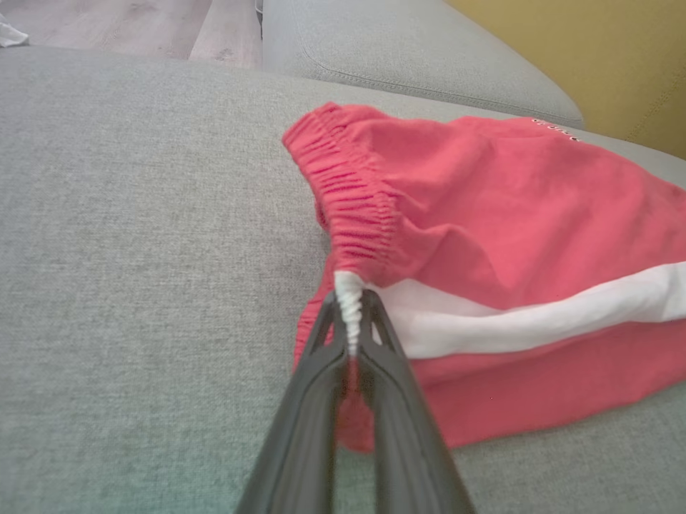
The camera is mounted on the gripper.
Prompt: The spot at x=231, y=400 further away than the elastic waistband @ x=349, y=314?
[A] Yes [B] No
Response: A

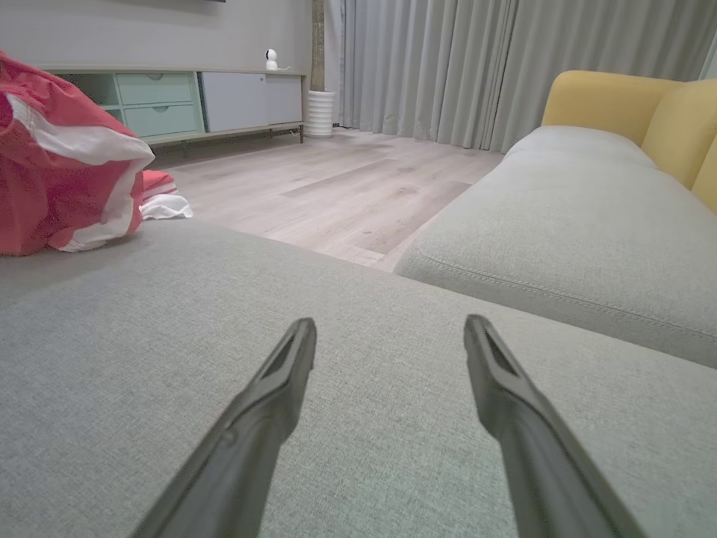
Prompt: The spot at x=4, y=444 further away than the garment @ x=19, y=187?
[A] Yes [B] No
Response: B

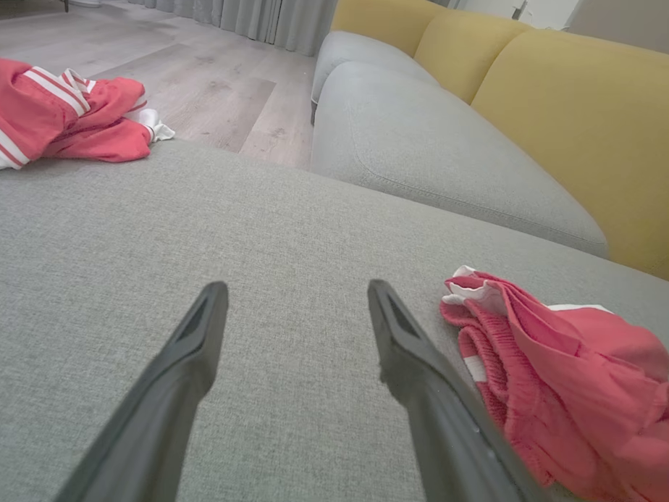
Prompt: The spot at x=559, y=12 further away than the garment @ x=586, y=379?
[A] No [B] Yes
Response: B

